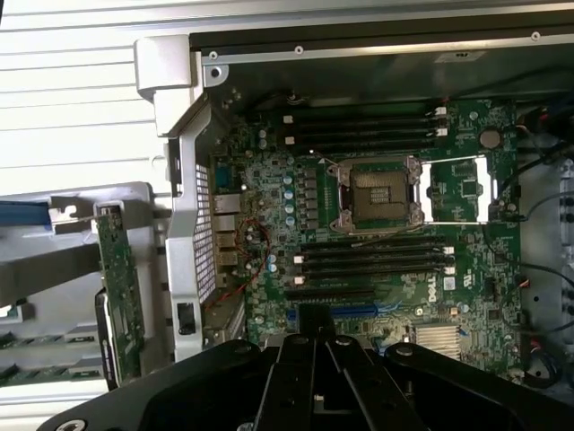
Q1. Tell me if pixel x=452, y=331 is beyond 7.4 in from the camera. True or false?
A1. true

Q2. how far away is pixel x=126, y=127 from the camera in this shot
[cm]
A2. roughly 37.9 cm

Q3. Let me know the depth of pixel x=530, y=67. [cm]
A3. roughly 26.8 cm

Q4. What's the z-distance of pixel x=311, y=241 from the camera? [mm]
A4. roughly 358 mm

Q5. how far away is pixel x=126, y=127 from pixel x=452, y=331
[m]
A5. roughly 0.403 m

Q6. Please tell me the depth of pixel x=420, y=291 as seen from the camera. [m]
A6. roughly 0.359 m

